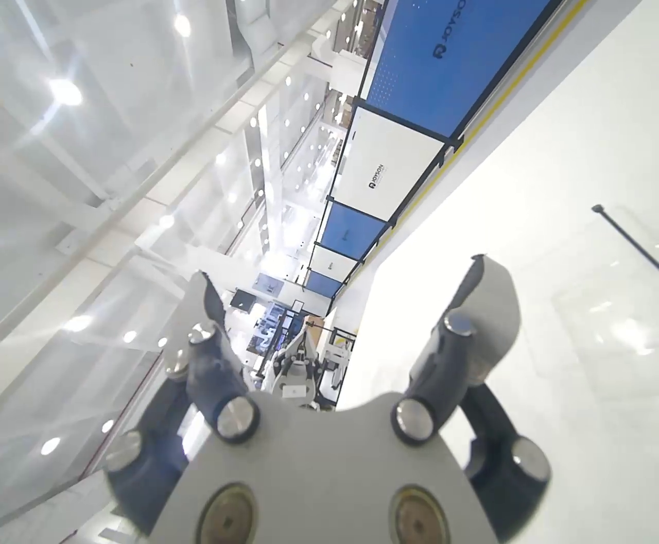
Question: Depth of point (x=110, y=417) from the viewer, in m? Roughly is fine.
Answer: 3.74

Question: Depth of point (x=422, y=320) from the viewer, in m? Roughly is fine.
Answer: 0.44

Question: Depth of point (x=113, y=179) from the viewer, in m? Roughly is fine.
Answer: 2.76

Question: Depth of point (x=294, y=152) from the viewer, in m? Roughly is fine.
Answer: 5.14

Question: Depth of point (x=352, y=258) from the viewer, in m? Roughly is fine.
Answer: 4.18

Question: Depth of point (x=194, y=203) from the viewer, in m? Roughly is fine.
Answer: 3.76

